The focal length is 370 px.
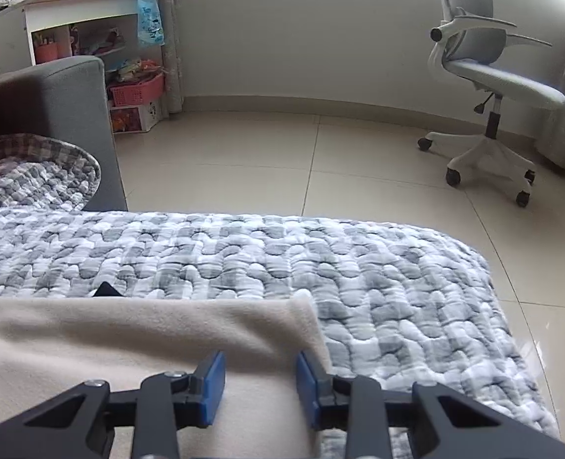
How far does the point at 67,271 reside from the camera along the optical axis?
0.245m

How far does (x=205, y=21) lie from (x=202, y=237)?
6.130 feet

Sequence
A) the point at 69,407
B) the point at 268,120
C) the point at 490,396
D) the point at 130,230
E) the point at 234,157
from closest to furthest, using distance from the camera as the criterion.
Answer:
the point at 69,407 → the point at 490,396 → the point at 130,230 → the point at 234,157 → the point at 268,120

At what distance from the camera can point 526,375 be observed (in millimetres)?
188

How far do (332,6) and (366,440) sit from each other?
1986mm

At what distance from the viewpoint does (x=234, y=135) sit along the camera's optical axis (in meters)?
1.668

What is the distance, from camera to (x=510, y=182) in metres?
1.399

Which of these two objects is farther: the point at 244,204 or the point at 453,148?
the point at 453,148

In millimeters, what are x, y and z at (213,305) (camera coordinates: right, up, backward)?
(-34, -38, -179)

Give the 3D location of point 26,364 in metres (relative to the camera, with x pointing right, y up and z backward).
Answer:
(-0.133, -0.067, -0.147)

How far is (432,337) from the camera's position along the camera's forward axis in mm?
205

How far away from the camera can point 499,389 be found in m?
0.171

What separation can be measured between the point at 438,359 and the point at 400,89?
6.263ft

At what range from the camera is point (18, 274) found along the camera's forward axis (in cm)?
23.9

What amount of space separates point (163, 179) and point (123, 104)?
68.1 cm

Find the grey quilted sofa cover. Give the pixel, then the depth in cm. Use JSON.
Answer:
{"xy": [260, 259], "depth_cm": 25.8}

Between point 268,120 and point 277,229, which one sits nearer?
point 277,229

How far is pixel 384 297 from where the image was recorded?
23.0cm
